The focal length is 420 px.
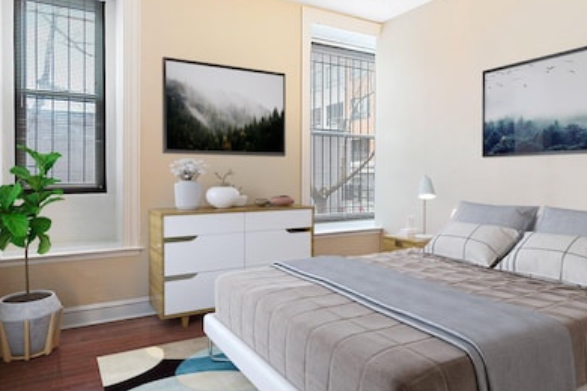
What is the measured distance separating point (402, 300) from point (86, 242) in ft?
9.53

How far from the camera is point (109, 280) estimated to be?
3.53 m

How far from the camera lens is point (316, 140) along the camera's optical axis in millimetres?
4953

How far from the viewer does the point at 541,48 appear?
129 inches

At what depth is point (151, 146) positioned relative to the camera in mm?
3687

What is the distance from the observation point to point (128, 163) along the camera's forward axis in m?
3.60

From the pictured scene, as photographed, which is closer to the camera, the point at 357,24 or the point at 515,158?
the point at 515,158

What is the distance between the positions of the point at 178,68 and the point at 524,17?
117 inches

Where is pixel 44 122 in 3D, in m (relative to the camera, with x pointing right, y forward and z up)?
(-2.14, 3.57, 0.63)

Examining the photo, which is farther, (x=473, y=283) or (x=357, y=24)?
(x=357, y=24)

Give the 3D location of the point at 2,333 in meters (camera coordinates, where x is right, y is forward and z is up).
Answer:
(-1.86, 2.70, -0.87)

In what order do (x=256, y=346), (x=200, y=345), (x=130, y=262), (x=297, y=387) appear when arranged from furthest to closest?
(x=130, y=262)
(x=200, y=345)
(x=256, y=346)
(x=297, y=387)

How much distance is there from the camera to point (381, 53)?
4.87 metres

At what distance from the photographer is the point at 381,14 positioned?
4.58 metres

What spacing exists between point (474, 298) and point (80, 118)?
136 inches

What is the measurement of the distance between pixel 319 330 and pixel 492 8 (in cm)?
328

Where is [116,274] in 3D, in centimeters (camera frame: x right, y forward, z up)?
(-149, 356, -66)

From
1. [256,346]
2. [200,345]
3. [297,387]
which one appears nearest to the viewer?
[297,387]

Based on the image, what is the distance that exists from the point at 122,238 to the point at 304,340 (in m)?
2.39

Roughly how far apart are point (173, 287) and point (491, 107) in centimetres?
308

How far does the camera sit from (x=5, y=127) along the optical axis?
132 inches

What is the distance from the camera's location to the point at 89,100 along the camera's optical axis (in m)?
3.75

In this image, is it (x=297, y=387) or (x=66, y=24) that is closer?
(x=297, y=387)
